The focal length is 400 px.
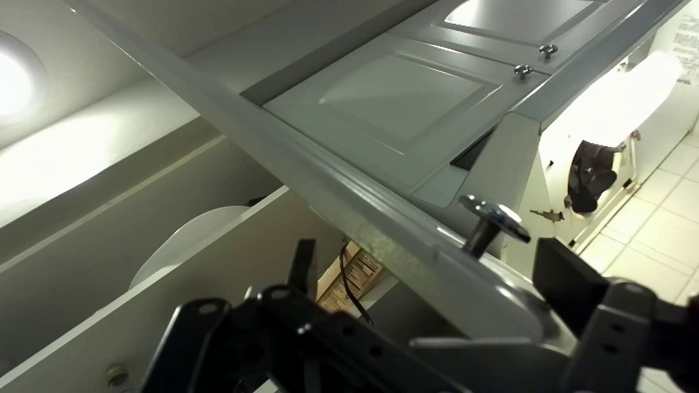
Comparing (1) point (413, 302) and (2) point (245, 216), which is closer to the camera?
(1) point (413, 302)

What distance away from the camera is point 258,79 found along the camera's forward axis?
88.9 centimetres

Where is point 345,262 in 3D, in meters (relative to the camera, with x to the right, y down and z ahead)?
(-0.010, 0.089, 0.565)

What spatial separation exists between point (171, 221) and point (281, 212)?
287 mm

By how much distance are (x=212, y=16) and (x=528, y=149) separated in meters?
0.985

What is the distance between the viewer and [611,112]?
66.3 centimetres

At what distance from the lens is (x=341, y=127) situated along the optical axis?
0.749 metres

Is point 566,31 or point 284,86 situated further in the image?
point 284,86

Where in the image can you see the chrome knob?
[493, 218]

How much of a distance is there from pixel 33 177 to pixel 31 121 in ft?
0.721

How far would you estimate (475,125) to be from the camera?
663 millimetres

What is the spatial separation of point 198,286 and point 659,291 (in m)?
0.801

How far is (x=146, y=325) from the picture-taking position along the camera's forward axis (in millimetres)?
641

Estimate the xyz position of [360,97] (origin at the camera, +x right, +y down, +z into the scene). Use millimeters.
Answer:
(16, -206, 810)

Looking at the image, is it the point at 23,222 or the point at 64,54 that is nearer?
the point at 23,222

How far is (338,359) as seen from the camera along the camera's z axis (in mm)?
85

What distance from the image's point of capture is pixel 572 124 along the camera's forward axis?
666 mm

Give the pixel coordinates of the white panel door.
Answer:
(350, 196)

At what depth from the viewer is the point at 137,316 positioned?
24.65 inches
